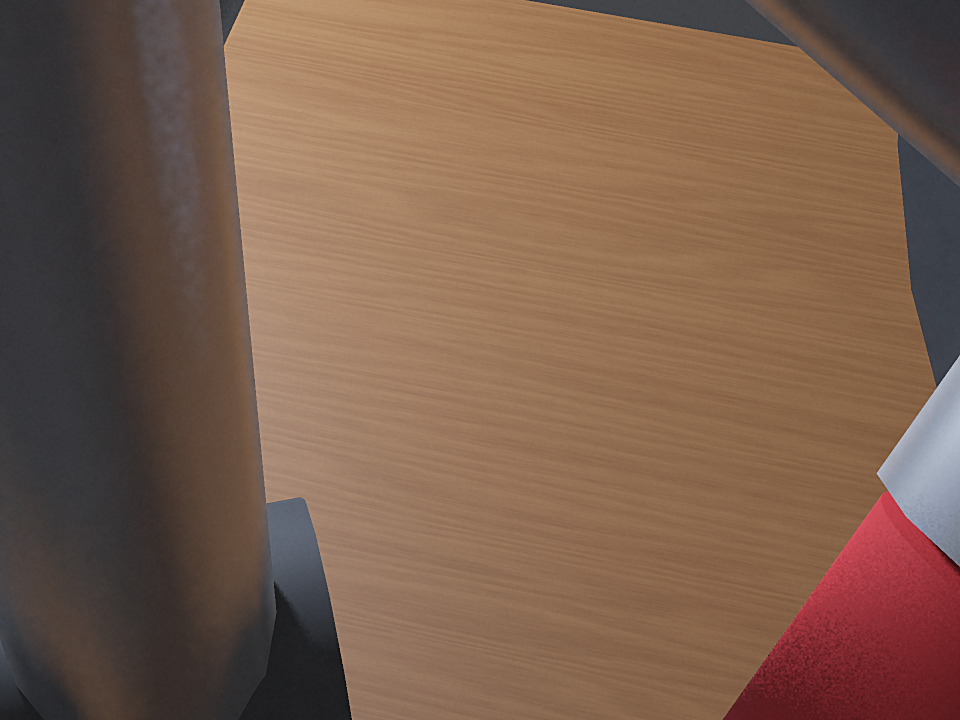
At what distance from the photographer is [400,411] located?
0.860 meters

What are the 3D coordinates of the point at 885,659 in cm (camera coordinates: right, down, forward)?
(5.2, 3.9, 28.0)

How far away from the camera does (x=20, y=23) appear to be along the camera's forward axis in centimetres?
33.6

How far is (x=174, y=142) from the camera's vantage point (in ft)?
1.271

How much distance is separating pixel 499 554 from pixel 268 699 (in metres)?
0.222

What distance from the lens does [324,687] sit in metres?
0.611

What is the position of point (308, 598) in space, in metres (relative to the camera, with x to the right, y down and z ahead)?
(-0.049, 0.068, 0.616)

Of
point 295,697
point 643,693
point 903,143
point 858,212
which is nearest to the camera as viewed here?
point 903,143

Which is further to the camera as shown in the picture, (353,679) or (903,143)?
(353,679)

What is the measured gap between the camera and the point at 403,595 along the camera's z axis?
31.76 inches

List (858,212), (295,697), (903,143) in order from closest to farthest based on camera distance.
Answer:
(903,143)
(295,697)
(858,212)

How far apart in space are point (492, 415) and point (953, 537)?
586mm

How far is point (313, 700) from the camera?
611 millimetres

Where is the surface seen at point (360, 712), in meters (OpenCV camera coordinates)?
(-0.043, 0.126, 0.776)

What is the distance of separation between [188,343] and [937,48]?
8.92 inches

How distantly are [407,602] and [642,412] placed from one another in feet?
0.419

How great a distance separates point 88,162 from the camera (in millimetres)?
373

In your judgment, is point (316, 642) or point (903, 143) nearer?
point (903, 143)

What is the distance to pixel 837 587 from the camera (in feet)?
0.969

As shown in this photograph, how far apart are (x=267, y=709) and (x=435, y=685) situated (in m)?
0.180

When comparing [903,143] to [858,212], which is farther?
[858,212]

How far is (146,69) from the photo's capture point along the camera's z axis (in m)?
0.364

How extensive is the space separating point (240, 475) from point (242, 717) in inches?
4.94
